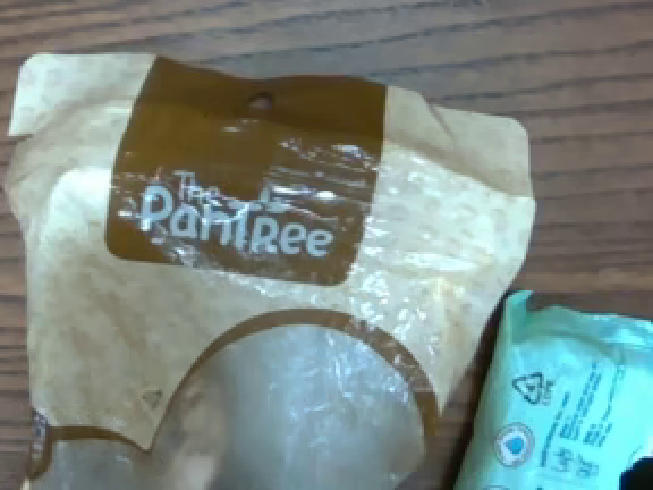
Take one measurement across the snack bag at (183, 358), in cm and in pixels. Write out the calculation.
Physical size ≈ 11.9 cm
Endpoints: (29, 340), (447, 390)
Apparent size = √((447 - 29)² + (390 - 340)²) = 421 px
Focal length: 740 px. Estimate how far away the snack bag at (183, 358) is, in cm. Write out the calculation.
Distance = focal length · physical size / apparent size = 740 · 11.9 / 421 = 20.9 cm
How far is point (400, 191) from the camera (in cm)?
20.0
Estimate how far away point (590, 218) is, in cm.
22.8
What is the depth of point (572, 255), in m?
0.229
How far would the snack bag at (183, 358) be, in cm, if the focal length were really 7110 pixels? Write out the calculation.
Distance = focal length · physical size / apparent size = 7110 · 11.9 / 421 = 201.0 cm
